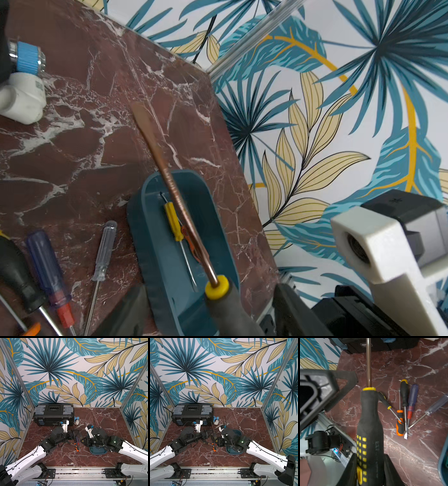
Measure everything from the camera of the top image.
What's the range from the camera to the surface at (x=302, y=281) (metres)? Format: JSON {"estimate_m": 0.715}
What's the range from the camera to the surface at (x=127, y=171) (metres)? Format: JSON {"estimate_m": 0.367}
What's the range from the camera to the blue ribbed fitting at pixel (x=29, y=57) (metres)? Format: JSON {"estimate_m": 0.268}
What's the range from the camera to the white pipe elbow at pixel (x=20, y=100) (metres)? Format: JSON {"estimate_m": 0.235}
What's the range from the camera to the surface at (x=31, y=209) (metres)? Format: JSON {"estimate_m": 0.241}
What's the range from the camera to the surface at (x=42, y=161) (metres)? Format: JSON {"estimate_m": 0.267}
